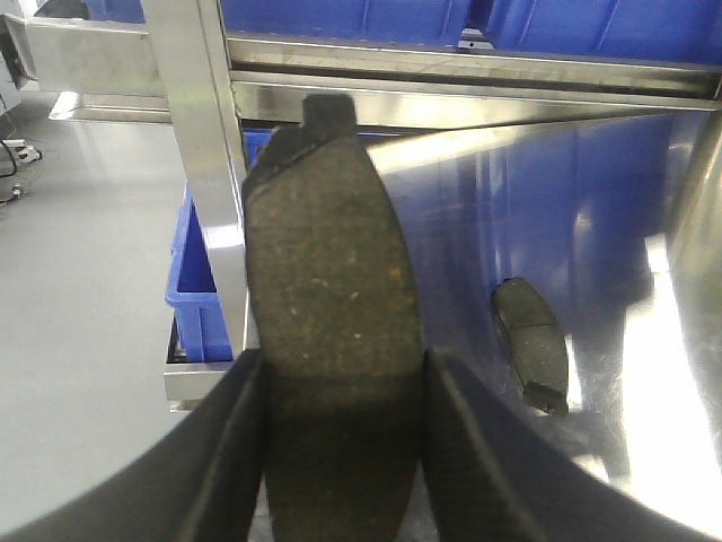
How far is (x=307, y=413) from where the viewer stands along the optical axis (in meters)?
0.107

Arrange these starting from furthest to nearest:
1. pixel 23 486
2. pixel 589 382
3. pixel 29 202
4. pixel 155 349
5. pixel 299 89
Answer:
pixel 29 202 → pixel 155 349 → pixel 23 486 → pixel 299 89 → pixel 589 382

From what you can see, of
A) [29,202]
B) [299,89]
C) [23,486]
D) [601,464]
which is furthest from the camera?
[29,202]

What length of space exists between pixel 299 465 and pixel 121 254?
170.0cm

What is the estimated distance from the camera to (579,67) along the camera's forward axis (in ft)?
2.035

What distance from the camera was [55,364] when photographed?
4.493 ft

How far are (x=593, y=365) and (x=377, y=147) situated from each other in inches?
12.00

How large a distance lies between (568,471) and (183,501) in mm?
49

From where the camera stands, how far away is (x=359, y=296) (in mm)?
106

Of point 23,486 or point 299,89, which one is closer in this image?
point 299,89

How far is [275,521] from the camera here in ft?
0.382

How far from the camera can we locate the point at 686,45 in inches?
26.34

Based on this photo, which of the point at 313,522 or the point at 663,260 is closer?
the point at 313,522

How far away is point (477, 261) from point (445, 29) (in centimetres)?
36.3

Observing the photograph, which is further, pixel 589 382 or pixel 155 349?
pixel 155 349

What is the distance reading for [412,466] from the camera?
11.3 cm

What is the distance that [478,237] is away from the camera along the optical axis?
1.475 feet

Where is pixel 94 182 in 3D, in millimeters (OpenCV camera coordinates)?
(-895, -229, 1985)

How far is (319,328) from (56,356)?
1489 millimetres

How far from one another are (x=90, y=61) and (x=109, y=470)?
3.005ft

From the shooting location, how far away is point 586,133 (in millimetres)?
571

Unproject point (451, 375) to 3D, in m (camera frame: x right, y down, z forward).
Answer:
(0.019, 0.023, 0.100)

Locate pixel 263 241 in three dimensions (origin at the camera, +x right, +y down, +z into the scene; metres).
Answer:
(-0.016, -0.001, 0.104)
